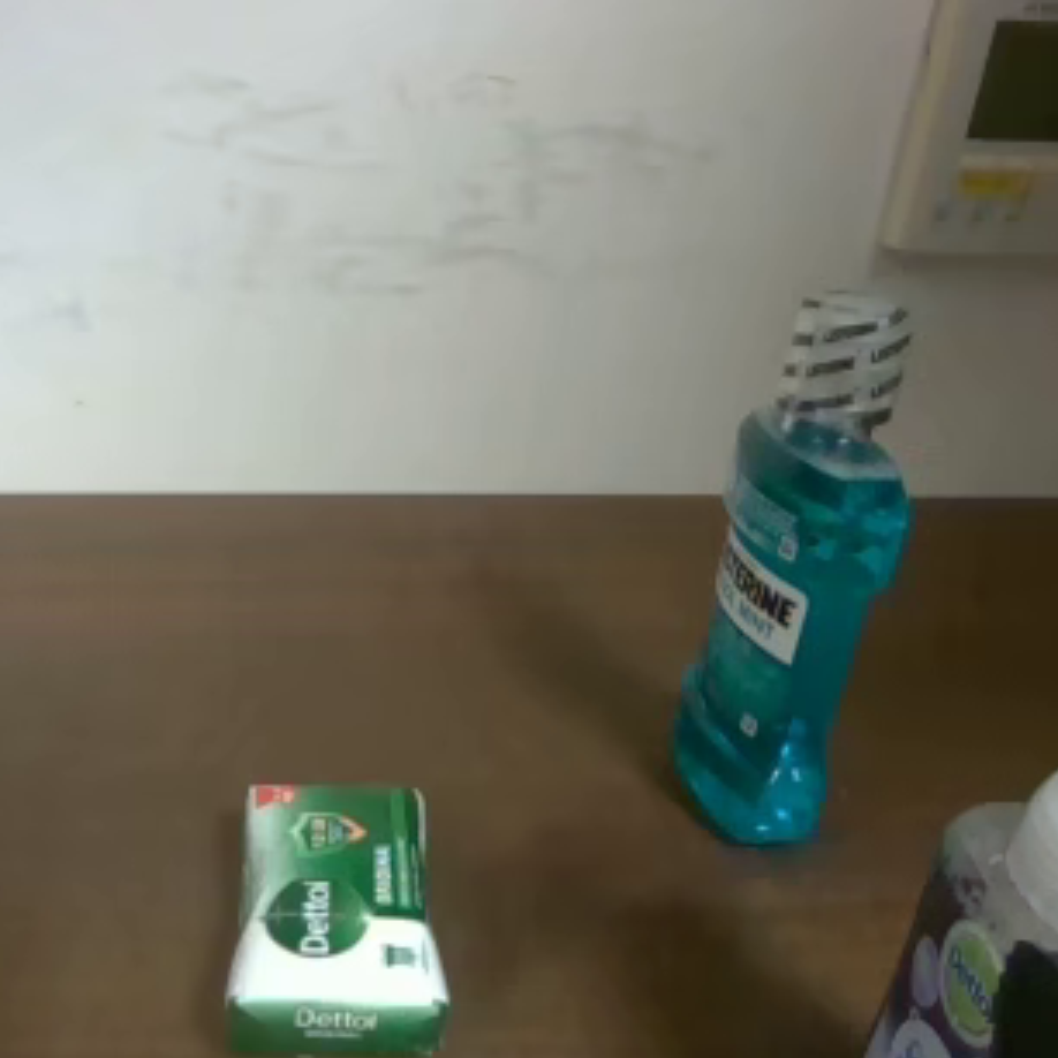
If the wall thermostat and the teal mouthwash bottle at (x=817, y=496) traded places in a tray, with the teal mouthwash bottle at (x=817, y=496) moving to where the wall thermostat is, which way in the image would the teal mouthwash bottle at (x=817, y=496) move, left or right?
right

Spin the picture a full turn in its own plane. Which side of the wall thermostat is the teal mouthwash bottle at (x=817, y=496) on then, left or right?
left

If a fog effect that thickens with distance were added to this image, which of the wall thermostat or the teal mouthwash bottle at (x=817, y=496) would look more washed out?
the wall thermostat

